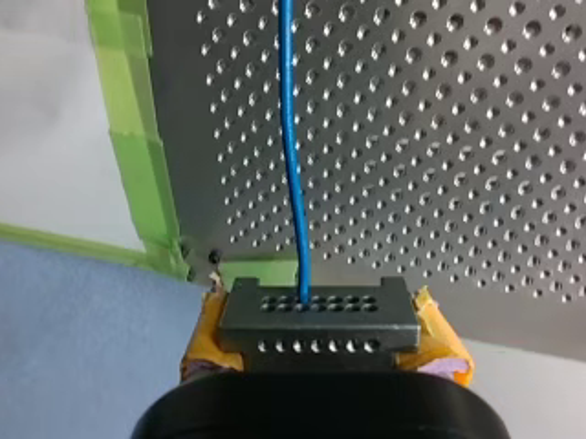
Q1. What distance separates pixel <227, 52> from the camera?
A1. 13.9 in.

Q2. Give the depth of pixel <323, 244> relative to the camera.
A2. 17.2 in.

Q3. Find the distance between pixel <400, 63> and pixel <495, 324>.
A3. 9.2 in.

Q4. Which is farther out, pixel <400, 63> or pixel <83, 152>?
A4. Pixel <83, 152>.

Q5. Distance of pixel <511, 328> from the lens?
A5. 17.2 in.

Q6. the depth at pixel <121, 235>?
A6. 20.0 in.

